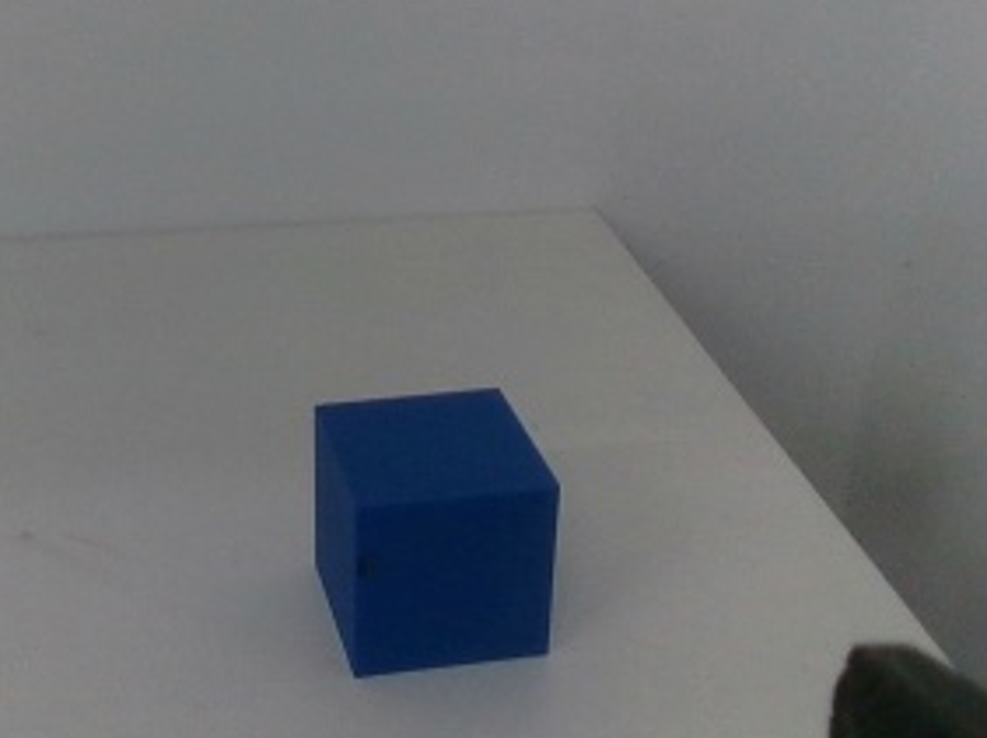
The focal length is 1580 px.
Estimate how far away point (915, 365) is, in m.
0.681
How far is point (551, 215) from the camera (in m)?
0.683
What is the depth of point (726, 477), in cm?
48.9
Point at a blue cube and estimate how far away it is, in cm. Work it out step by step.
Location: (432, 480)
Endpoints: (425, 395), (450, 663)
Span in the image = √((450 - 425)² + (663 - 395)²) = 269 px
Actual span ≈ 7.0 cm
Depth = focal length × actual span / span in the image = 1580 × 7.0 / 269 = 41.1 cm
